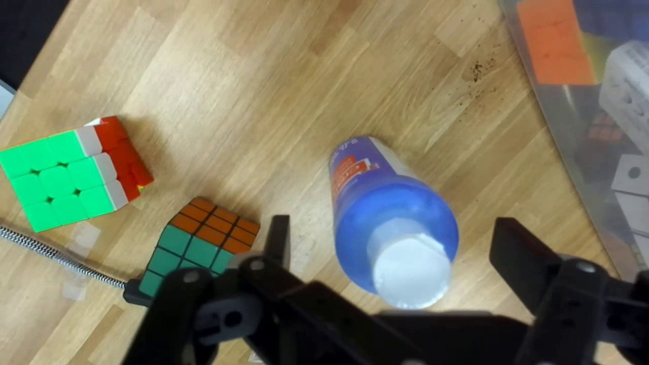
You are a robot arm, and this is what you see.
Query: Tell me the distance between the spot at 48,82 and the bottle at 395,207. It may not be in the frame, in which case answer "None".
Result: roughly 26.9 centimeters
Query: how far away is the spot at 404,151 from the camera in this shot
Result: roughly 27.5 centimeters
